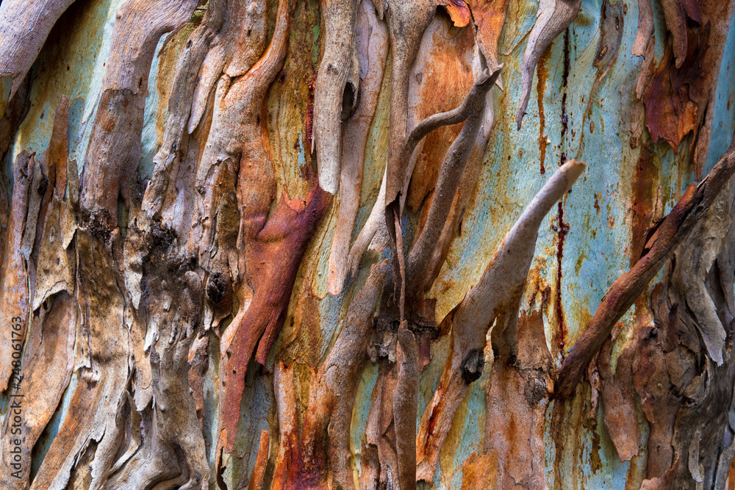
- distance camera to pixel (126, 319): 0.806 meters.
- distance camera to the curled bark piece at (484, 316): 0.730 meters.
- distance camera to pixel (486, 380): 0.746 meters.
